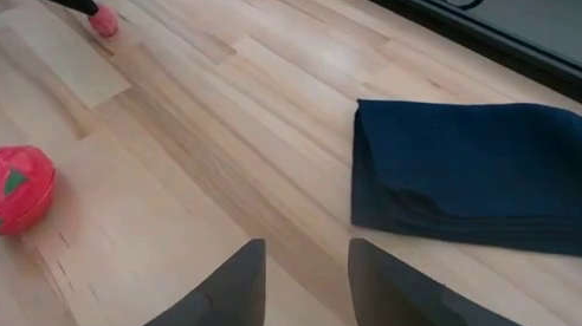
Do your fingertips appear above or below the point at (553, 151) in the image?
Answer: below
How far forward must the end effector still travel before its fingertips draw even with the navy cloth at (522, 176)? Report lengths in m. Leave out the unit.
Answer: 0.151
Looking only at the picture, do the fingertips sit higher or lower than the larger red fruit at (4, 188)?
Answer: lower
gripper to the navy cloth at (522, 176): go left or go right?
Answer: right
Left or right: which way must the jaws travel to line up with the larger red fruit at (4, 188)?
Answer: left
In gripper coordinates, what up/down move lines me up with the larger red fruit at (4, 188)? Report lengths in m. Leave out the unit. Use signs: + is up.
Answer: -0.026
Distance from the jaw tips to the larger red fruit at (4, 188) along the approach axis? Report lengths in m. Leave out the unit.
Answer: 0.116
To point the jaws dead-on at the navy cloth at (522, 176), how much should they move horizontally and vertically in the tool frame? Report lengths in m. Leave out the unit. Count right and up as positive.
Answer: [0.158, -0.031]
